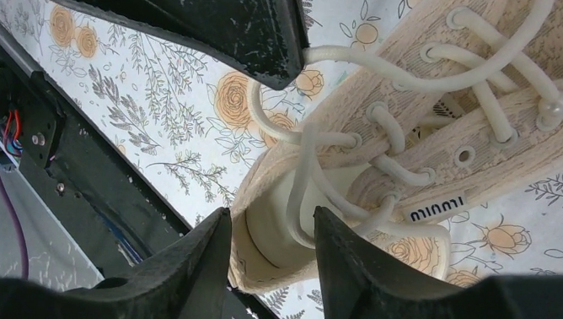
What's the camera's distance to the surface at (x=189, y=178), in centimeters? ~29.5 cm
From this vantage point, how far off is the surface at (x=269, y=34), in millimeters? ~106 mm
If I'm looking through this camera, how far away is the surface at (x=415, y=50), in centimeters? ~14.5 cm
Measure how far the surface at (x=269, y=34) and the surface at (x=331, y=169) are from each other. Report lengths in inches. ~2.4 in
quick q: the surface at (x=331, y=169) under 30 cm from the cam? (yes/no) yes
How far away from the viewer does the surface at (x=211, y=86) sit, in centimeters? ~27.0 cm
